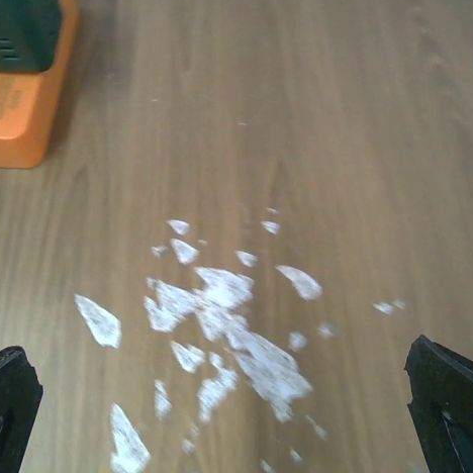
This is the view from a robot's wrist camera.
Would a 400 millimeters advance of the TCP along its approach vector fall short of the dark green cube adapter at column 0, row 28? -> nope
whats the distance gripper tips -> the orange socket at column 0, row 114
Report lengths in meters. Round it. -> roughly 0.22 meters
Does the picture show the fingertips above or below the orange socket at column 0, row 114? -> below
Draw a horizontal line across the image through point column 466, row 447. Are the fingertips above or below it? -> above
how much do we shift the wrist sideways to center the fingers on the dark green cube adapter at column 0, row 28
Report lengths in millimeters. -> left 124 millimeters
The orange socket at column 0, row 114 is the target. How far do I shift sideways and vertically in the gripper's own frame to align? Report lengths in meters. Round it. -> left 0.13 meters, up 0.03 meters
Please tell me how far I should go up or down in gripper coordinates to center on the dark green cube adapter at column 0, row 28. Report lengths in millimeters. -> up 77 millimeters
